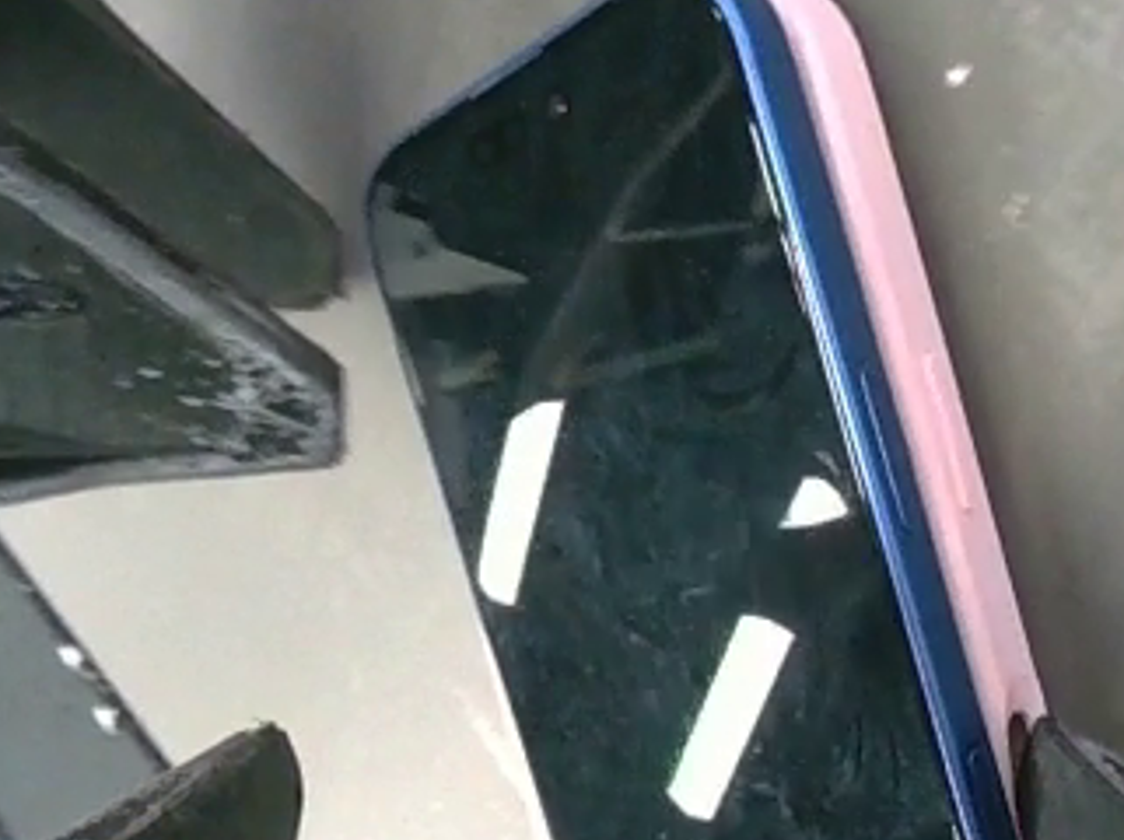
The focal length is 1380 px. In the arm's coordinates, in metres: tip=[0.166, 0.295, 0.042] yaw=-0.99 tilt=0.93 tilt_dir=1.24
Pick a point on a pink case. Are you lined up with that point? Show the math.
Pink case: at (821, 36)
Spot straight below the gripper: (734, 733)
Offset right in the image ≈ 0.007 m
Offset up in the image ≈ 0.077 m
Image right, in the arm's axes = (cos(yaw), sin(yaw)) = (cos(-0.99), sin(-0.99)) = (0.549, -0.836)
Image up, in the arm's axes = (-sin(yaw), cos(yaw)) = (0.836, 0.549)
Move = offset right · image right + offset up · image up = 0.007 · (0.549, -0.836) + 0.077 · (0.836, 0.549) = (0.068, 0.036) m
Target = tip + move = (0.166, 0.295) + (0.068, 0.036) = (0.234, 0.331) m
Distance to move = √(0.068² + 0.036²) = 0.077 m
Lined up (within 0.02 m)? 0.077 ≥ 0.02, so no
